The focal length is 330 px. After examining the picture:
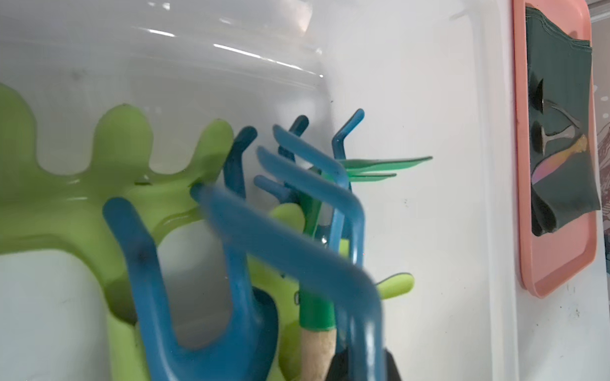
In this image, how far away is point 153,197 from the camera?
0.133 m

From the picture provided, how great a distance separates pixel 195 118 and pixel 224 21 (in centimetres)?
4.6

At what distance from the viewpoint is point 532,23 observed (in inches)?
12.93

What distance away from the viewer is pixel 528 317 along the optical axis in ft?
1.146

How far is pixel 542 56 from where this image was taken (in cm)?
34.8

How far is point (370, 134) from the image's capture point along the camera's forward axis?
213 millimetres

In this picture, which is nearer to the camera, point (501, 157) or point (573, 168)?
point (501, 157)

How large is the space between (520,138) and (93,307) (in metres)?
0.374

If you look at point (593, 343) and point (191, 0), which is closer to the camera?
point (191, 0)

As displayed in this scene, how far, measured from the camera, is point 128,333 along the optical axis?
0.383ft

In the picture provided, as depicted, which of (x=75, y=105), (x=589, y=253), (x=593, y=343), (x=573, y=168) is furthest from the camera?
(x=593, y=343)

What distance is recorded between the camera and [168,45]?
149 mm

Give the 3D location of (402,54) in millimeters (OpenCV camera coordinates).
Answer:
(71, -91, 228)

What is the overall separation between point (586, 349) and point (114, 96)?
2.206 feet

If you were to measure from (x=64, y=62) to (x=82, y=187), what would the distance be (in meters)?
0.043

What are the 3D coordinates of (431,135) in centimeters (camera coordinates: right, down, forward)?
(10.1, -4.1, 24.9)

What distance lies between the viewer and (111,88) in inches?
5.47

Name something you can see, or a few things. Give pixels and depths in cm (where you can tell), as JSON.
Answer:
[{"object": "green rake", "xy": [46, 193], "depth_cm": 12.2}, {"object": "blue rake", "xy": [300, 251]}]
